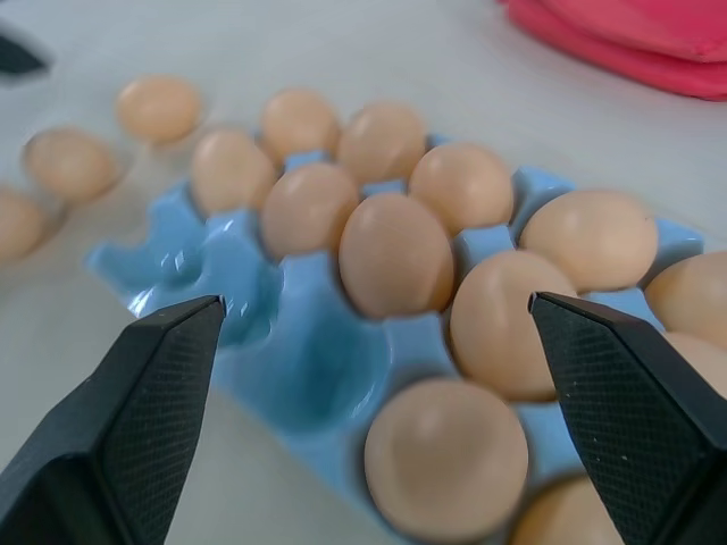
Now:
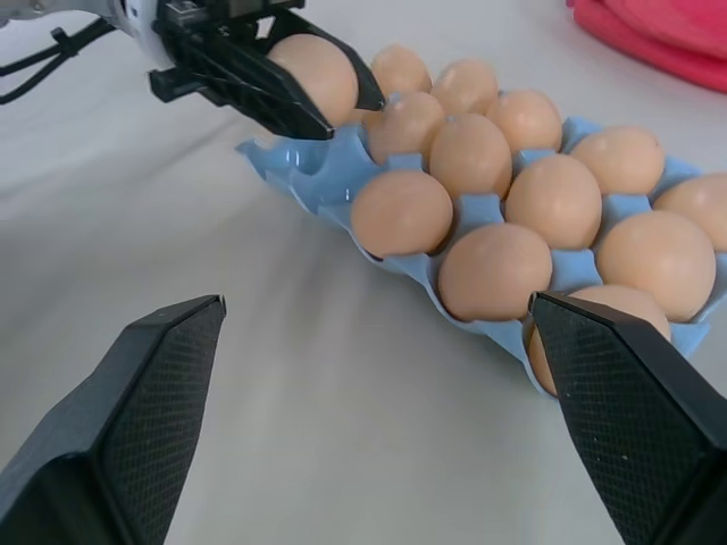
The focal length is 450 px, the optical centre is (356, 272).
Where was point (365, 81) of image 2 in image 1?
moved
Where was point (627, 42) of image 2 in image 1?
[577, 44]
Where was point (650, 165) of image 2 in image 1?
[642, 246]
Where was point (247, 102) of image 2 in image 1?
moved
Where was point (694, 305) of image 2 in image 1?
hidden
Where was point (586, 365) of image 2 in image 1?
on the gripper
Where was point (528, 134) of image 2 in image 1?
[472, 207]
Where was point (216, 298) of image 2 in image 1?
on the gripper
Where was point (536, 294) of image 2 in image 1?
on the gripper
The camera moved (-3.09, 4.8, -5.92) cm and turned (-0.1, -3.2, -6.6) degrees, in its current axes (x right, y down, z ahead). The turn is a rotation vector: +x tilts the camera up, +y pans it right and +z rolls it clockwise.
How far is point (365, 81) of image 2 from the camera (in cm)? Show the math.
In image 1: it moved, so can't triangulate
Estimated depth ≈ 21.7 cm
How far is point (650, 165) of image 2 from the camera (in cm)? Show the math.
In image 1: (642, 246)
Lens distortion: small
With the camera's turn undone = (642, 246) rotated by (0.1, 3.2, 6.6) degrees = (680, 280)
Disparity in y = 280 - 165 = 115 px
Pixels from centre = 280 - 272 = 8 px
Depth = (focal length * move down - pixels from centre * move ahead) / disparity = (450 * 4.8 - 8 * (-5.92)) / 115 = (2160 - (-47.36)) / 115 = 2207.36 / 115 = 19.2 cm
